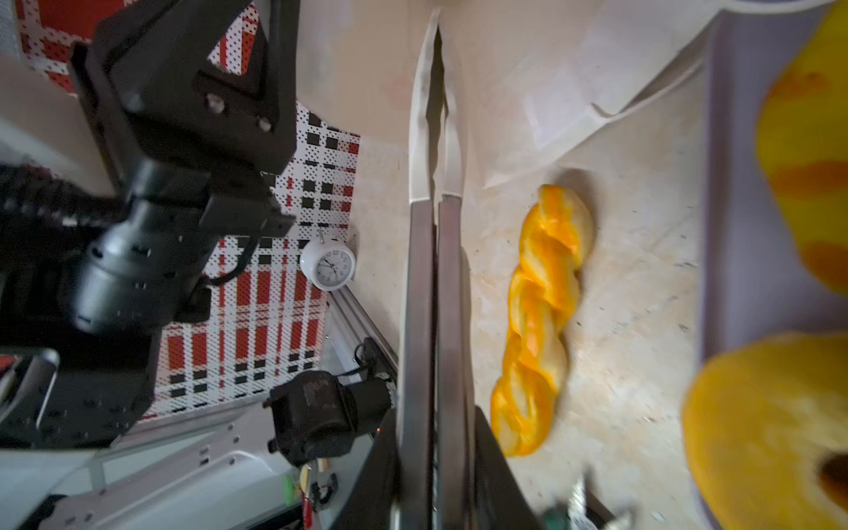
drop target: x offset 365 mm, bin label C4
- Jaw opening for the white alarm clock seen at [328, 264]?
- 95 millimetres
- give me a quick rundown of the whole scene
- The gripper's long fingers reach over a light marbled work surface, where a golden twisted item lies beside a greyish-purple tray holding more yellow pieces. On the other side are black and white robot arm parts, a small white clock and a red, black and white checked covering.
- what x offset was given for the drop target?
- 365 mm
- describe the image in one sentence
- A wrist camera view of a slim two-finger gripper over a pale marbled surface, with a braided bread-like item, a tray of yellow-orange items and other robot hardware around it.
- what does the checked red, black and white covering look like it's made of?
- It looks like woven fabric or a printed plastic sheet.
